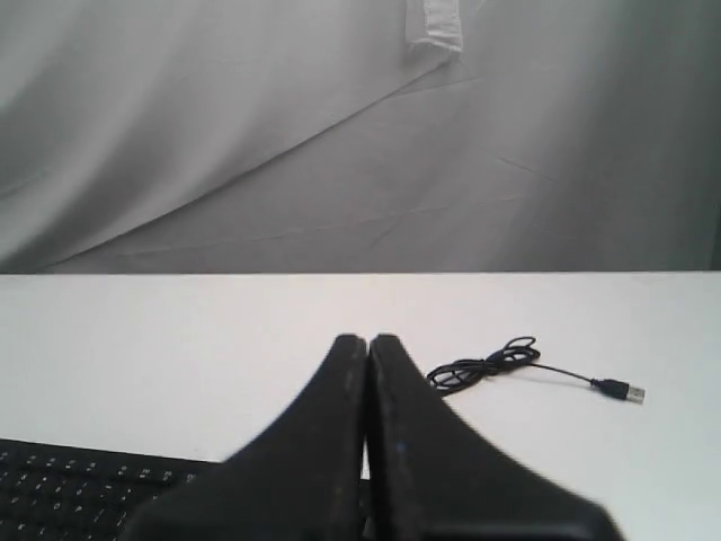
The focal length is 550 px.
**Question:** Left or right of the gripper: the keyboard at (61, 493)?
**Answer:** left

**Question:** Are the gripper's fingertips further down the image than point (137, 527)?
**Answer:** no

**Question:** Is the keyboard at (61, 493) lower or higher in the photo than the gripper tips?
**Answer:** lower

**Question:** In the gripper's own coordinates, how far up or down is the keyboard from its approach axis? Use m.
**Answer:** 0.237 down

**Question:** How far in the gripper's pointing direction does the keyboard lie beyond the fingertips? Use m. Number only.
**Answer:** 0.223

